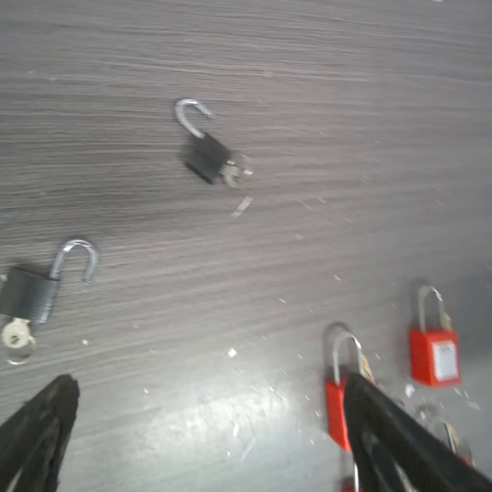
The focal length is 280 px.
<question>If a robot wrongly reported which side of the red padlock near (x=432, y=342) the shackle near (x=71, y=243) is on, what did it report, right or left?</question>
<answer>Right</answer>
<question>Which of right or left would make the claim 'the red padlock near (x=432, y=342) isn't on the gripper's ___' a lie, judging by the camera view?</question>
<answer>Right</answer>
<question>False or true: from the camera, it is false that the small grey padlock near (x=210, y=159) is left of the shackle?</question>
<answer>True</answer>
